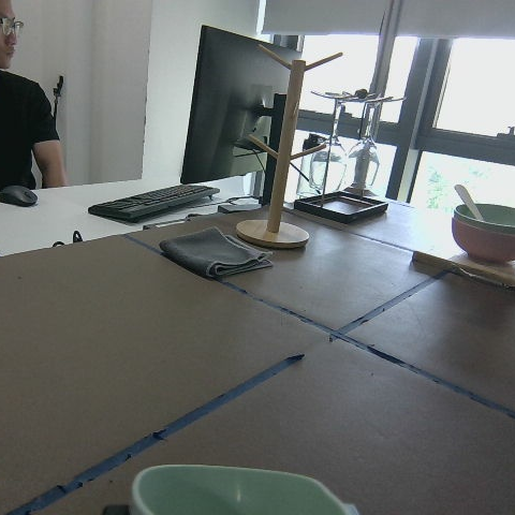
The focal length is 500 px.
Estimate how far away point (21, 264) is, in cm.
65.2
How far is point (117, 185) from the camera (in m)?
1.58
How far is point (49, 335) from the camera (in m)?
0.49
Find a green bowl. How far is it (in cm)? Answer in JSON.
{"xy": [164, 488], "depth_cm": 19.2}
